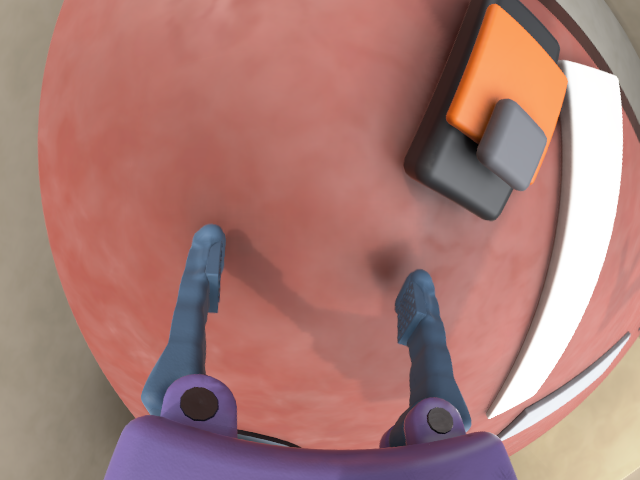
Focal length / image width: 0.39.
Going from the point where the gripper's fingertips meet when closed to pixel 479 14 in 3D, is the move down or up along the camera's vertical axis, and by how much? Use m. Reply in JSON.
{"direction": "up", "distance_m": 0.125}

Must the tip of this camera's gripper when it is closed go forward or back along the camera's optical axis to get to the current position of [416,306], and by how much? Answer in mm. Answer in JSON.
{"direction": "back", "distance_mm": 29}

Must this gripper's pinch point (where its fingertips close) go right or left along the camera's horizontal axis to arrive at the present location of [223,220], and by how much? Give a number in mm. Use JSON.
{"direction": "left", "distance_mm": 54}

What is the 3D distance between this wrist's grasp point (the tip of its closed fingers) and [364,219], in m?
0.039

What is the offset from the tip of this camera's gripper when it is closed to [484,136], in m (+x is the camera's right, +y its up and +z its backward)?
(0.067, 0.057, 0.058)

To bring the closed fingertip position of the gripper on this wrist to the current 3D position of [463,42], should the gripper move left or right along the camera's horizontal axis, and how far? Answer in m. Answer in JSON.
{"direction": "right", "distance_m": 0.071}

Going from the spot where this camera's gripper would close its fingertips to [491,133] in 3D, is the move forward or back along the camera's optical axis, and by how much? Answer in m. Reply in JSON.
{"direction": "back", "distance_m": 0.061}

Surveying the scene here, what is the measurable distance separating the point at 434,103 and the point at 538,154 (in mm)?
54

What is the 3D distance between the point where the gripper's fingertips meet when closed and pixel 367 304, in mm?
53

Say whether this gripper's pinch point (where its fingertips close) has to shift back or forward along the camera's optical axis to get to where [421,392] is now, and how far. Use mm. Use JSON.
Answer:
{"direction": "back", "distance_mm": 64}

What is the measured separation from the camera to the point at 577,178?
107 mm

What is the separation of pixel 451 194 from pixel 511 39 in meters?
0.084

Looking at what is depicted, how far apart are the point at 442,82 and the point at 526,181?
61 millimetres

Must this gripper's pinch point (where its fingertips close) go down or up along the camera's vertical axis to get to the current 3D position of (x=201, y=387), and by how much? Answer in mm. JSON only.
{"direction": "down", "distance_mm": 19}

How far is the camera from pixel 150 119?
0.107 m

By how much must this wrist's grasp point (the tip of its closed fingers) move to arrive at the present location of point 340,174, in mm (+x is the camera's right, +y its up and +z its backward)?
(12, 51, 8)

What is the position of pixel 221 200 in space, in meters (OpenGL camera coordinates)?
(-0.055, 0.022, -0.131)

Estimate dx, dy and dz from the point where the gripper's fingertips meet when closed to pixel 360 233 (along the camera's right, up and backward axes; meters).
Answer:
(0.025, 0.020, -0.006)

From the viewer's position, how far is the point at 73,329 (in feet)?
3.747

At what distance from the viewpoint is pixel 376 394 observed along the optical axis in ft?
0.724
